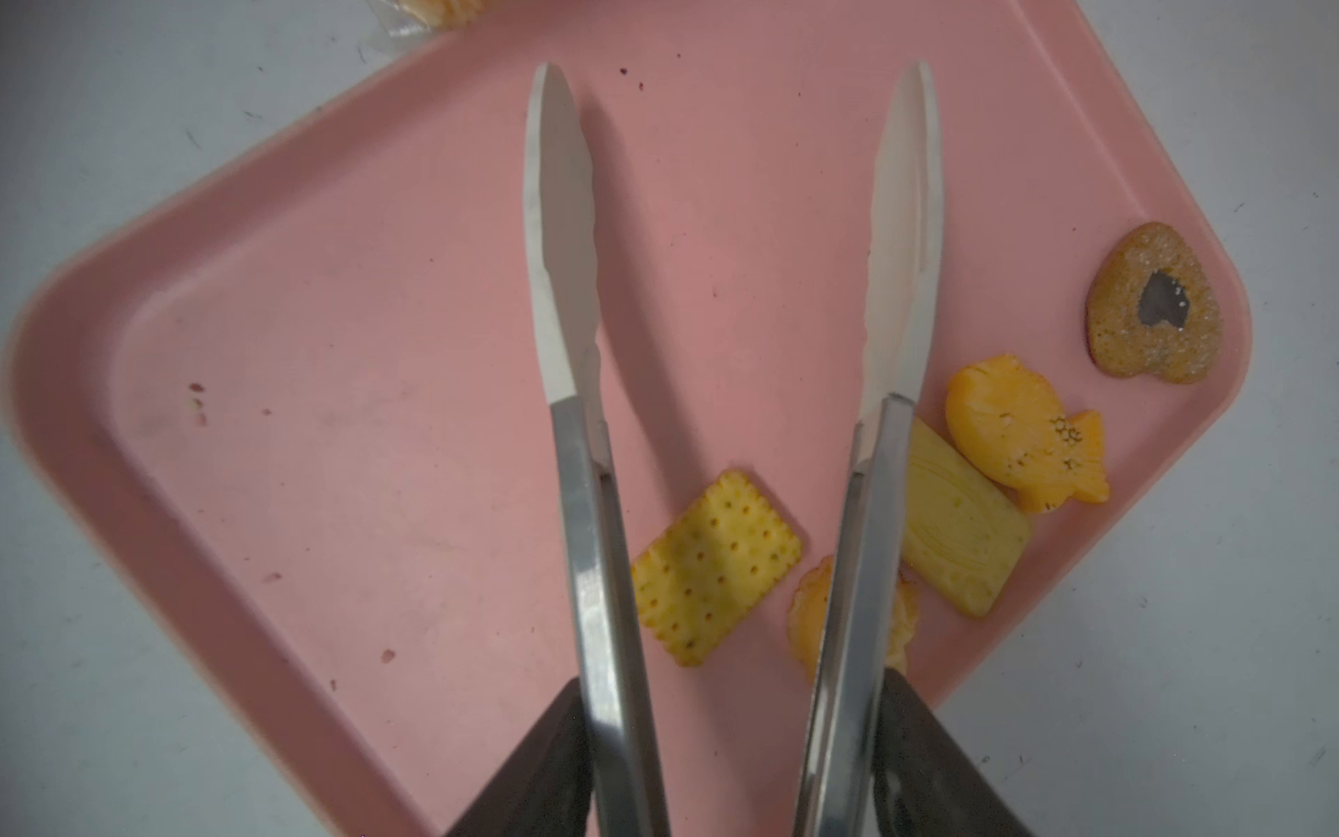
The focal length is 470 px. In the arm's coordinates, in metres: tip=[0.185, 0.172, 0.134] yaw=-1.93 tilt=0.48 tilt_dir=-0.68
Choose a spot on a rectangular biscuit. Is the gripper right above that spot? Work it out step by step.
Rectangular biscuit: at (957, 529)
Spot straight below the gripper: (674, 585)
Error right in the picture ≈ 0.106 m
Error up in the picture ≈ 0.016 m
Picture right, in the arm's axes = (cos(yaw), sin(yaw)) = (cos(-1.93), sin(-1.93)) = (-0.352, -0.936)
Picture up, in the arm's axes = (-sin(yaw), cos(yaw)) = (0.936, -0.352)
Move = error right × picture right + error up × picture up = 0.106 × (-0.352, -0.936) + 0.016 × (0.936, -0.352) = (-0.022, -0.105) m
Target = tip + move = (0.185, 0.172) + (-0.022, -0.105) = (0.163, 0.067) m
Distance to move = √((-0.022)² + (-0.105)²) = 0.107 m
Lined up (within 0.02 m)? 0.107 ≥ 0.02, so no
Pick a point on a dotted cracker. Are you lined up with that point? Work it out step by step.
Dotted cracker: at (713, 565)
Spot straight below the gripper: (674, 585)
Error right in the picture ≈ 0.014 m
Error up in the picture ≈ 0.006 m
Picture right, in the arm's axes = (cos(yaw), sin(yaw)) = (cos(-1.93), sin(-1.93)) = (-0.352, -0.936)
Picture up, in the arm's axes = (-sin(yaw), cos(yaw)) = (0.936, -0.352)
Move = error right × picture right + error up × picture up = 0.014 × (-0.352, -0.936) + 0.006 × (0.936, -0.352) = (0.001, -0.015) m
Target = tip + move = (0.185, 0.172) + (0.001, -0.015) = (0.186, 0.157) m
Distance to move = √(0.001² + (-0.015)²) = 0.015 m
Lined up (within 0.02 m)? 0.015 < 0.02, so yes
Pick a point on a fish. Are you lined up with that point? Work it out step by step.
Fish: at (1022, 428)
Spot straight below the gripper: (674, 585)
Error right in the picture ≈ 0.133 m
Error up in the picture ≈ 0.052 m
Picture right, in the arm's axes = (cos(yaw), sin(yaw)) = (cos(-1.93), sin(-1.93)) = (-0.352, -0.936)
Picture up, in the arm's axes = (-sin(yaw), cos(yaw)) = (0.936, -0.352)
Move = error right × picture right + error up × picture up = 0.133 × (-0.352, -0.936) + 0.052 × (0.936, -0.352) = (0.002, -0.143) m
Target = tip + move = (0.185, 0.172) + (0.002, -0.143) = (0.187, 0.029) m
Distance to move = √(0.002² + (-0.143)²) = 0.143 m
Lined up (within 0.02 m)? 0.143 ≥ 0.02, so no
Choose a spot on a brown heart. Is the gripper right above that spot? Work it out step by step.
Brown heart: at (1152, 303)
Spot straight below the gripper: (674, 585)
Error right in the picture ≈ 0.215 m
Error up in the picture ≈ 0.104 m
Picture right, in the arm's axes = (cos(yaw), sin(yaw)) = (cos(-1.93), sin(-1.93)) = (-0.352, -0.936)
Picture up, in the arm's axes = (-sin(yaw), cos(yaw)) = (0.936, -0.352)
Move = error right × picture right + error up × picture up = 0.215 × (-0.352, -0.936) + 0.104 × (0.936, -0.352) = (0.022, -0.238) m
Target = tip + move = (0.185, 0.172) + (0.022, -0.238) = (0.207, -0.066) m
Distance to move = √(0.022² + (-0.238)²) = 0.239 m
Lined up (within 0.02 m)? 0.239 ≥ 0.02, so no
